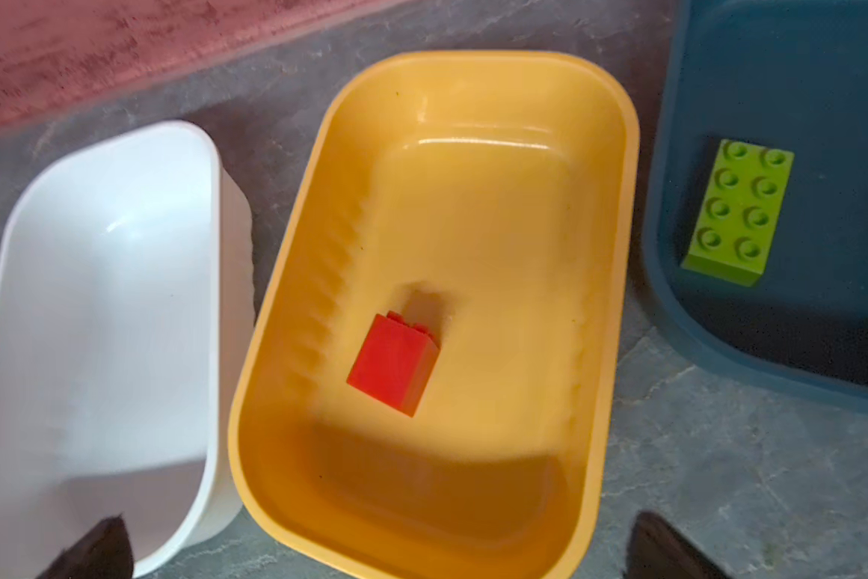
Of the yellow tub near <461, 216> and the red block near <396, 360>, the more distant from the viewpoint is the yellow tub.
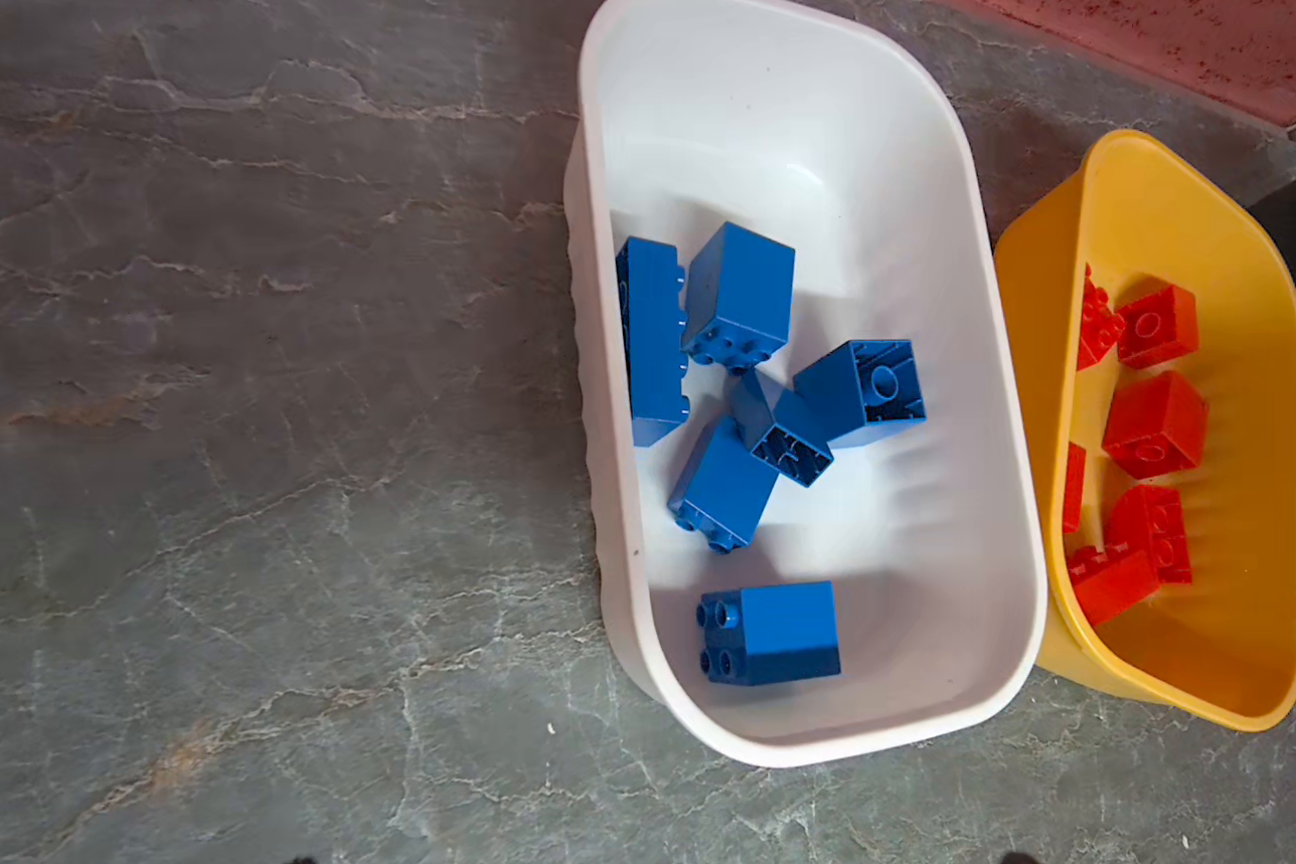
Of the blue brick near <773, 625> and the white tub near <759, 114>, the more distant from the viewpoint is the white tub.
